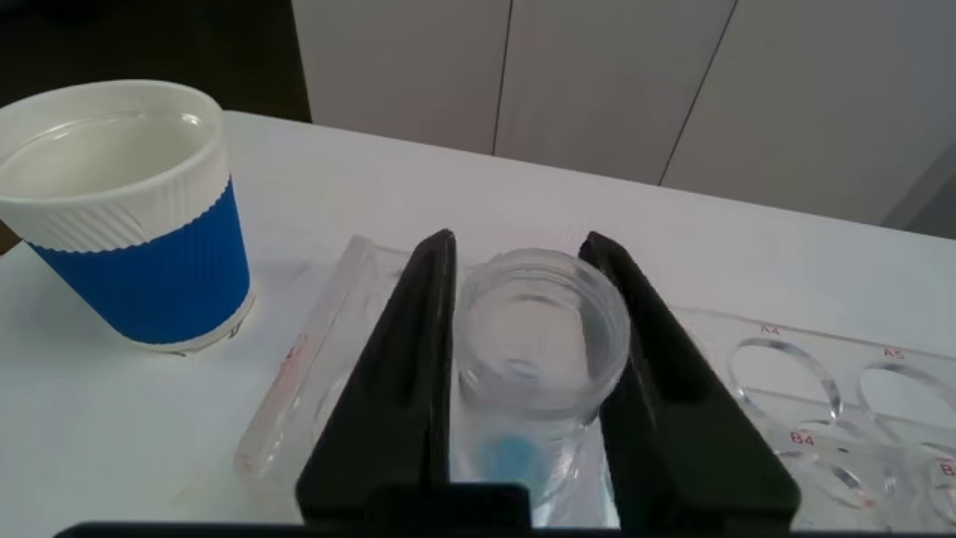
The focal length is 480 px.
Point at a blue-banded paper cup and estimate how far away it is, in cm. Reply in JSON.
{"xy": [127, 209], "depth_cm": 14.4}
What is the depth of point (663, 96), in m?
0.827
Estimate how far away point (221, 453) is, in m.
0.175
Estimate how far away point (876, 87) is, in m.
0.726
